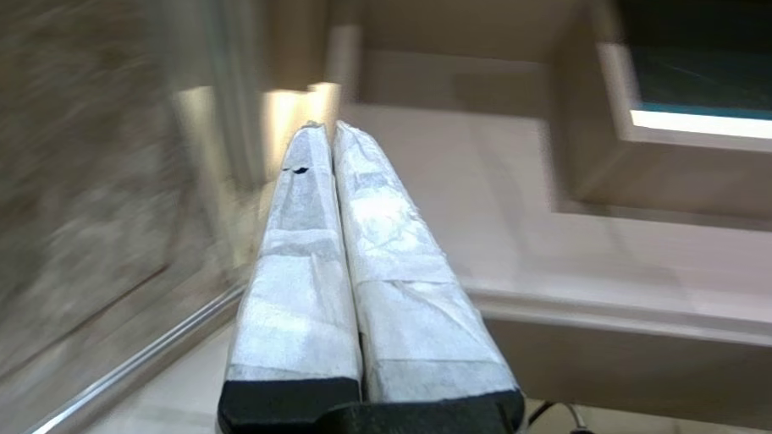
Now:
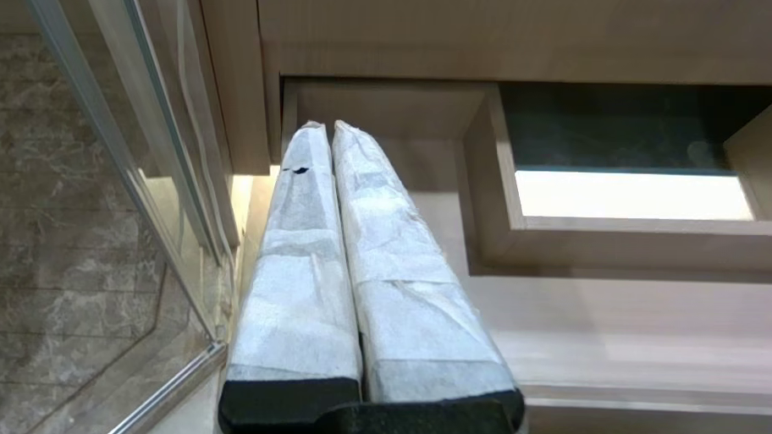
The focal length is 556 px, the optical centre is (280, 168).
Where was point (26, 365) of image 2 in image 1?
[23, 294]
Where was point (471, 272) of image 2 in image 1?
[555, 209]
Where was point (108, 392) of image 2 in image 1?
[111, 332]
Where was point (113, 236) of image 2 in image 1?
[128, 166]
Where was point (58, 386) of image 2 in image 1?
[57, 318]
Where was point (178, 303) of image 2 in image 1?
[198, 239]
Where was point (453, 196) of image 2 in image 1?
[536, 121]
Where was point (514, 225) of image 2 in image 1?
[628, 136]
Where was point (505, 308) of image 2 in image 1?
[601, 251]
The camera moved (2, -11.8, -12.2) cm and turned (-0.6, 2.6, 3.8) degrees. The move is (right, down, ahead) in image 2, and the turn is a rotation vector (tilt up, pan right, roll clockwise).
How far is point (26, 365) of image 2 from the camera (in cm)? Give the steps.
Match in image 1: (23, 294)
Lens distortion: small
Without the rotation = (23, 294) rotated by (0.6, -2.6, -3.8) degrees = (1, 309)
Parallax in y = 309 − 365 = -56 px
Pixels from centre = 309 − 168 = 141 px
Depth = (focal length × move down − pixels from centre × move ahead) / parallax = (556 × (-11.8) − 141 × (-12.2)) / (-56) = (-6560.8 − (-1720.2)) / (-56) = -4840.6 / (-56) = 86.4 cm
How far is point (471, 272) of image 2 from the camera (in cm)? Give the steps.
Match in image 1: (555, 209)
Lens distortion: small
Without the rotation = (555, 209) rotated by (0.6, -2.6, -3.8) degrees = (526, 185)
Parallax in y = 185 − 272 = -87 px
Pixels from centre = 185 − 168 = 17 px
Depth = (focal length × move down − pixels from centre × move ahead) / parallax = (556 × (-11.8) − 17 × (-12.2)) / (-87) = (-6560.8 − (-207.4)) / (-87) = -6353.4 / (-87) = 73.0 cm
